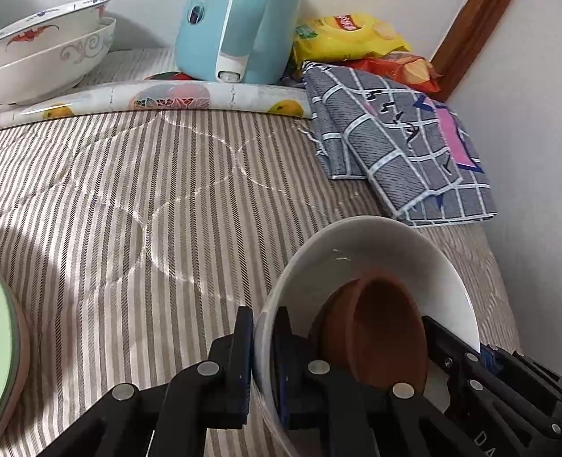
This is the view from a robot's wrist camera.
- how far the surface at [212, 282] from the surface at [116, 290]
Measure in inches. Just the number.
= 2.5
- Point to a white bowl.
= [377, 252]
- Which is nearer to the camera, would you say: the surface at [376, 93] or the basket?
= No basket in view.
